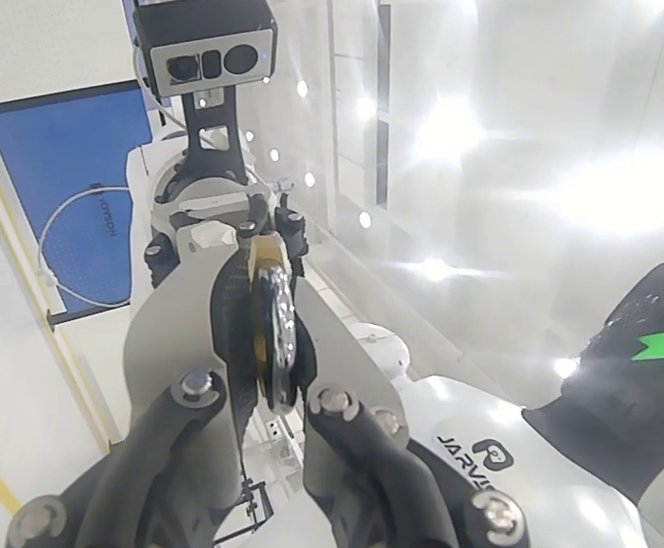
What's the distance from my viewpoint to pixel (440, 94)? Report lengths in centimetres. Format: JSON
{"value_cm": 504.3}
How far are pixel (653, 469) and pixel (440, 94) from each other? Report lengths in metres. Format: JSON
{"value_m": 5.072}
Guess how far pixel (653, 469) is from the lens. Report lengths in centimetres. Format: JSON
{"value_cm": 50.4}
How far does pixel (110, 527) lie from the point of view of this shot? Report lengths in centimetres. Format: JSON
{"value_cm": 6.2}
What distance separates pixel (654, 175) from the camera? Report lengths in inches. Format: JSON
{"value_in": 149.5}
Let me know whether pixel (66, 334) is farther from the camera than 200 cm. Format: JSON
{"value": true}
